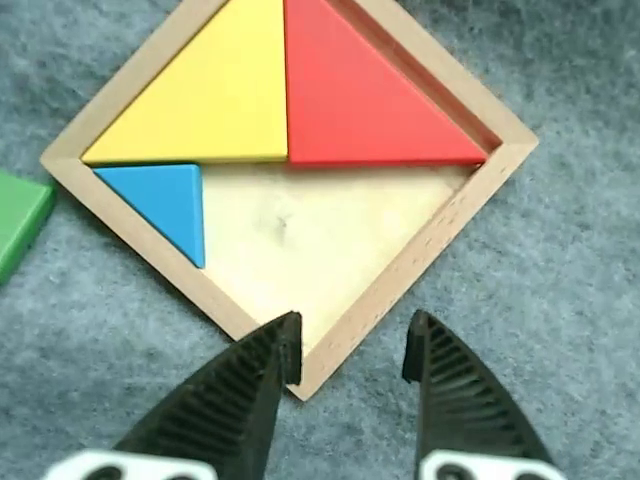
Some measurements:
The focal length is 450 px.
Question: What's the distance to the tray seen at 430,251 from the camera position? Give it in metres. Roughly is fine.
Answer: It's about 0.16 m away.

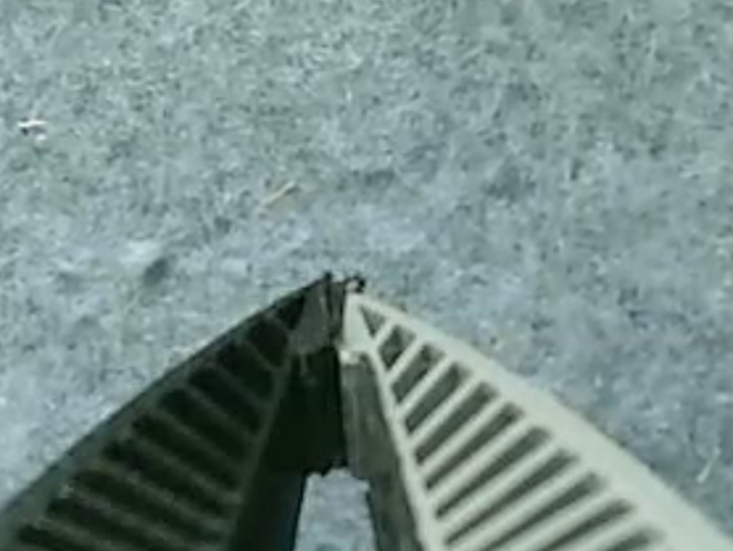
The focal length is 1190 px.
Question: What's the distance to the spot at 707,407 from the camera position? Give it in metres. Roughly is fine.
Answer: It's about 0.13 m away.

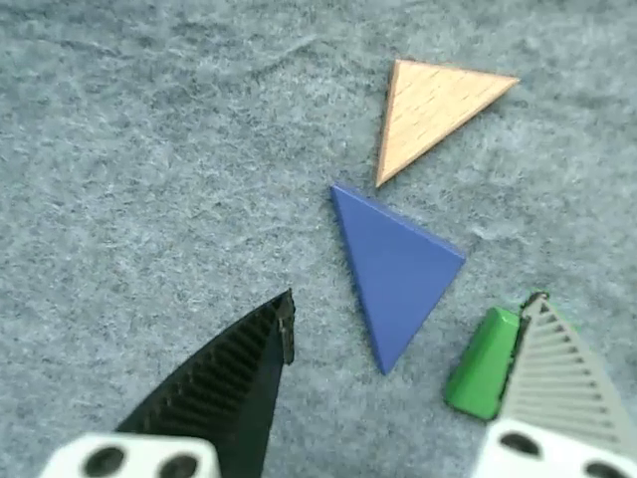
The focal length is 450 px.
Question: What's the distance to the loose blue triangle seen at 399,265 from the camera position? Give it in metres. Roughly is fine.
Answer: It's about 0.14 m away.

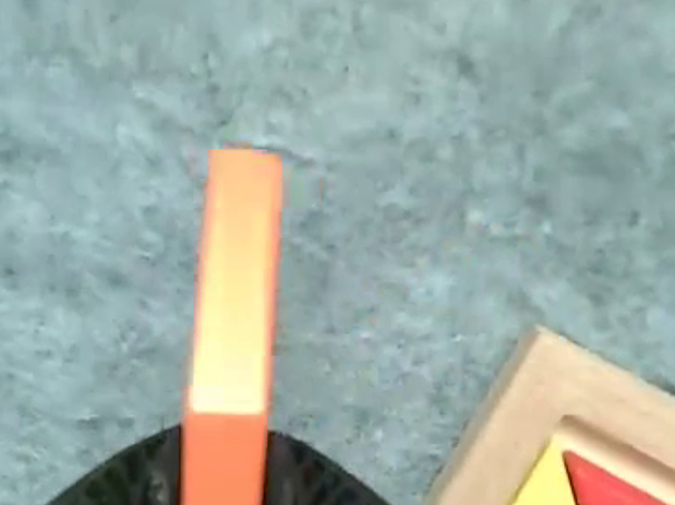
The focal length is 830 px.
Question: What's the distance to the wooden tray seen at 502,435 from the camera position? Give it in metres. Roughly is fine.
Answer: It's about 0.14 m away.

